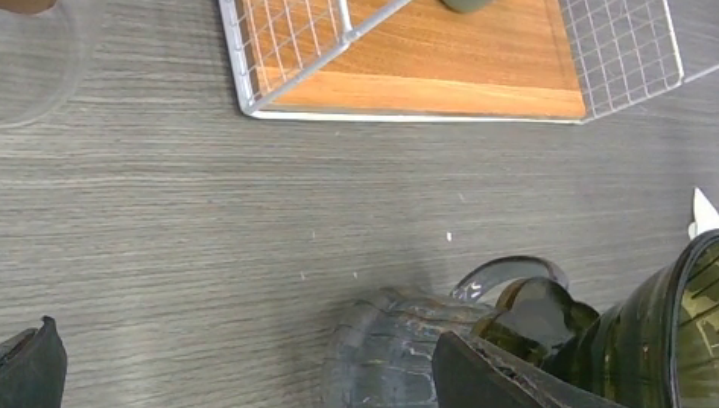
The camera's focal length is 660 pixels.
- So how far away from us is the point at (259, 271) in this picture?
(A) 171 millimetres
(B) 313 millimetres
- (B) 313 millimetres
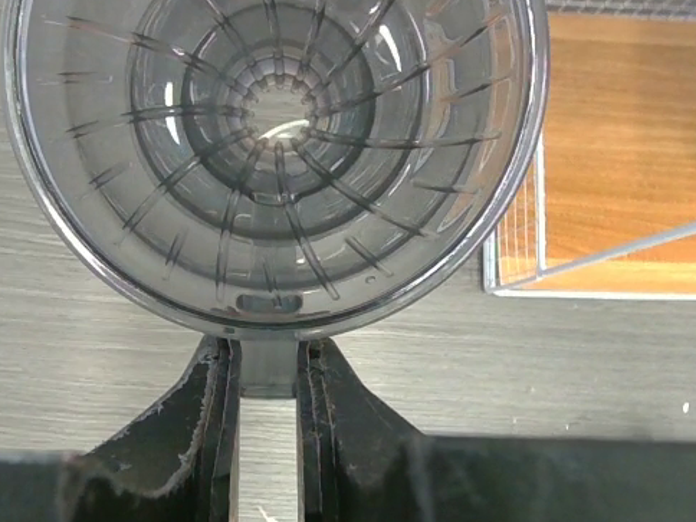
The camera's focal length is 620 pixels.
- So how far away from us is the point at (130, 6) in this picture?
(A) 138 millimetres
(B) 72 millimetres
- (A) 138 millimetres
